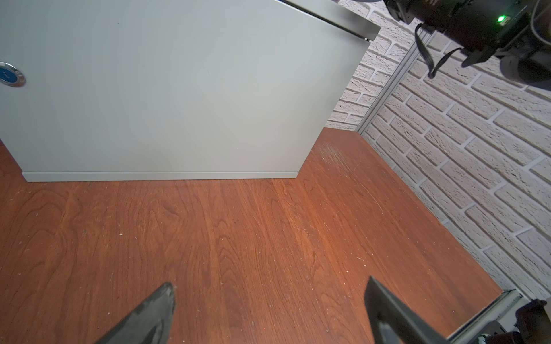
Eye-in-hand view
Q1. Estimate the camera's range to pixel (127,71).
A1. 10.2 inches

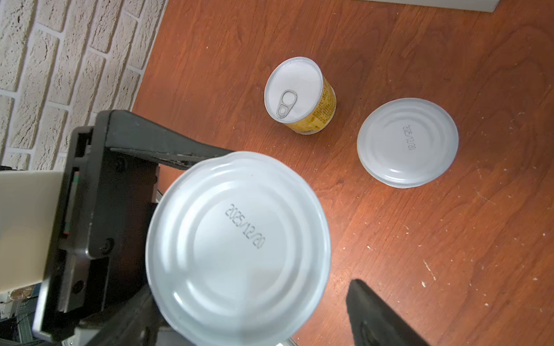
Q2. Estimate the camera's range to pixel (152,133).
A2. 4.2 inches

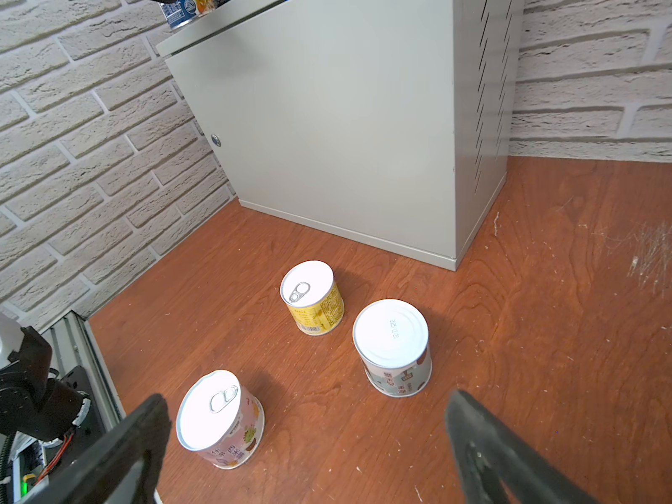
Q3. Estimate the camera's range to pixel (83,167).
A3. 21.6 inches

